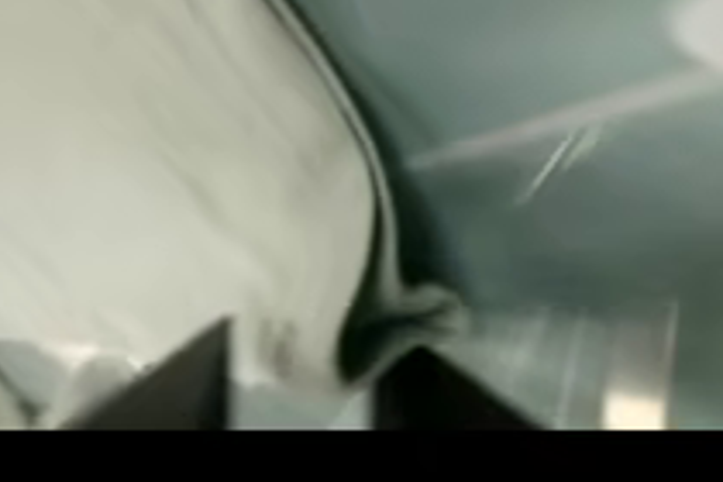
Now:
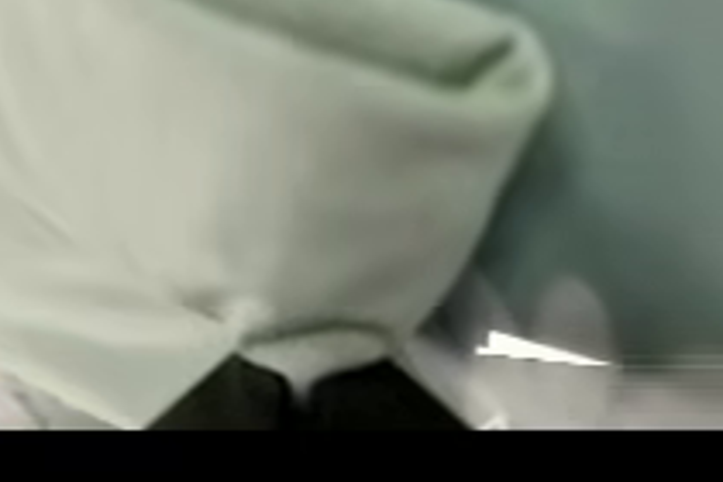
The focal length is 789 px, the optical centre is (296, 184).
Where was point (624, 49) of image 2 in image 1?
out of view
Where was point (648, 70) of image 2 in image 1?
out of view
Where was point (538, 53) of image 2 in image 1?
out of view
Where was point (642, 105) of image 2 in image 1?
out of view
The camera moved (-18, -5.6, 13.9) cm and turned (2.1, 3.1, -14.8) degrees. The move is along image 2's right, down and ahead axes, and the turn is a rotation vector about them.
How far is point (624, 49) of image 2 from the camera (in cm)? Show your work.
Match in image 1: out of view, so can't triangulate
Depth by eye: about 11.0 cm
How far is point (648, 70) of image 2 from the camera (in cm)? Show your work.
Match in image 1: out of view, so can't triangulate
Depth by eye: about 10.9 cm
